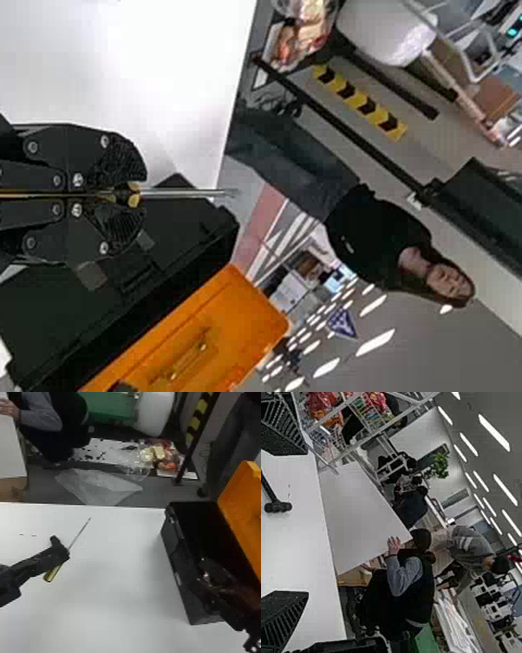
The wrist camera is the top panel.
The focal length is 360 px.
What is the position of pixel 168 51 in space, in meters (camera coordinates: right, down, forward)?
(-0.108, -0.170, 0.413)

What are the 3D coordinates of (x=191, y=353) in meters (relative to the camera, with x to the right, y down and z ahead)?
(-0.127, 0.288, 0.645)

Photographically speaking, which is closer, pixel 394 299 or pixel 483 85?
pixel 483 85

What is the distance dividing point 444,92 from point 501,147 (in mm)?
550

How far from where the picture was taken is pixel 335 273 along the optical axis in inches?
369.38

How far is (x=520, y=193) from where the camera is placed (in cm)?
149.0

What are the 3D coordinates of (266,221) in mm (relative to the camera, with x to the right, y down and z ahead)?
(76, 340, 4777)

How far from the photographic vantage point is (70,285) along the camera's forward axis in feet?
1.57

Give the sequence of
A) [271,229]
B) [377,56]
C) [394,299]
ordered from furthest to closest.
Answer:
[394,299], [271,229], [377,56]

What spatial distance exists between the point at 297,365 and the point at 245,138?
7155 millimetres

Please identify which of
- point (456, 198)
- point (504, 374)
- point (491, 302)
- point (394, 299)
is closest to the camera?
point (456, 198)

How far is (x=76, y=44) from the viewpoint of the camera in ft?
1.06

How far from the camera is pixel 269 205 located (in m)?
4.30

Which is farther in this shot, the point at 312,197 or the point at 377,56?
the point at 377,56

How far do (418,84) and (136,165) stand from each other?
2742 millimetres

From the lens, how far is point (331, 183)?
5.964 ft

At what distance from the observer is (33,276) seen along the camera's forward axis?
1.572 ft

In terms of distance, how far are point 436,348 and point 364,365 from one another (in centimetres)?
151.1

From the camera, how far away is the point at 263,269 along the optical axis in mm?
7090

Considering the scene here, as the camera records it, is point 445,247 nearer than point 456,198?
No

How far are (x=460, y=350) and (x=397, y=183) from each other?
7.707 feet

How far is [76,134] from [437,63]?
2.83 meters

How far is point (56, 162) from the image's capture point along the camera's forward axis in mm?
128
